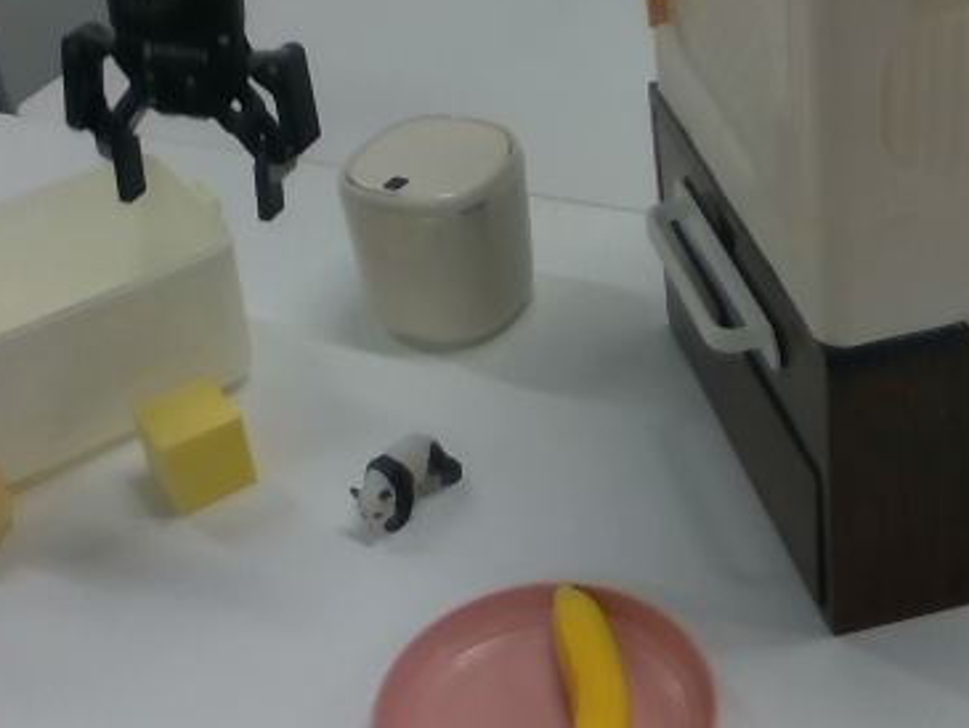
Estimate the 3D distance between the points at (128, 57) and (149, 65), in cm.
1.6
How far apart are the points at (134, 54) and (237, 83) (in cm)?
6.3
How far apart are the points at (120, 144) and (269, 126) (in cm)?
9.3
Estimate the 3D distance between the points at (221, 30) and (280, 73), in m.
0.039
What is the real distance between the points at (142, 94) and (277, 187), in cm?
9.3
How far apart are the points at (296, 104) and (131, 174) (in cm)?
12.7
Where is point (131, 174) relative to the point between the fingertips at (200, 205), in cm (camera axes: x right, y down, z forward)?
-4.2, -1.9, 0.2
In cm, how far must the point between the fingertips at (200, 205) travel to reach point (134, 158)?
4.9
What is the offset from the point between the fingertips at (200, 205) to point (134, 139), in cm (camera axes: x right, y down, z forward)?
-4.0, -4.0, 0.2
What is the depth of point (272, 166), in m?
0.924
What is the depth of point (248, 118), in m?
0.914
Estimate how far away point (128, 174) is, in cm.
96.0
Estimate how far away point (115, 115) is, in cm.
93.1
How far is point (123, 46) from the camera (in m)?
0.914
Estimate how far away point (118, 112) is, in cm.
92.8
